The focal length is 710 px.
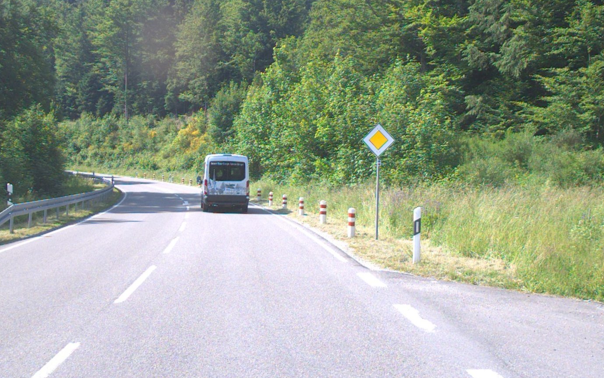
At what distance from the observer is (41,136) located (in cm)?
5693

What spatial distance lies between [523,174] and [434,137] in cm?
383

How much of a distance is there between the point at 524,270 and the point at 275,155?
128 ft

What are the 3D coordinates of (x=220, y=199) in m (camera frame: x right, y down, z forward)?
(-3.45, 0.40, 29.87)

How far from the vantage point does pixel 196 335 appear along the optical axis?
6.97 meters

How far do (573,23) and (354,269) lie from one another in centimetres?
2580

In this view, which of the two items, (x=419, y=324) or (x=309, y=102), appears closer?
(x=419, y=324)

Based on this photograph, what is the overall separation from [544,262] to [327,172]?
1079 inches

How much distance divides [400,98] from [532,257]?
80.0 feet

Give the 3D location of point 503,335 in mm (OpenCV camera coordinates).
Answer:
(2056, 1424, 7286)

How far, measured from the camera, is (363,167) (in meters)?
34.0

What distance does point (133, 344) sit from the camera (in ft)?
21.8

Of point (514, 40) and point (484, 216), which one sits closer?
point (484, 216)

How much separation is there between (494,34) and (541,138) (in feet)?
28.8

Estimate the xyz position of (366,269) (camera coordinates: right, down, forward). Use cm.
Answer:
(109, 129, 1200)

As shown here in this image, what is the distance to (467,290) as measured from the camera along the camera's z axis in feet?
33.6

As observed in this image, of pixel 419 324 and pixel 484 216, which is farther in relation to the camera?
pixel 484 216

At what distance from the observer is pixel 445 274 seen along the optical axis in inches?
456

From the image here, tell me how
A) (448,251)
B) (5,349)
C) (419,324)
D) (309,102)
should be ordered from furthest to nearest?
(309,102), (448,251), (419,324), (5,349)

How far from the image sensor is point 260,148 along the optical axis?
63.4m

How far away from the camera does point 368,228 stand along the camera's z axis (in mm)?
22043

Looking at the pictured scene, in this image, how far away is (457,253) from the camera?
1428 cm

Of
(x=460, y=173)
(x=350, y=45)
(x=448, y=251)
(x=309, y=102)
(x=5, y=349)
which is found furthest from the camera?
(x=350, y=45)
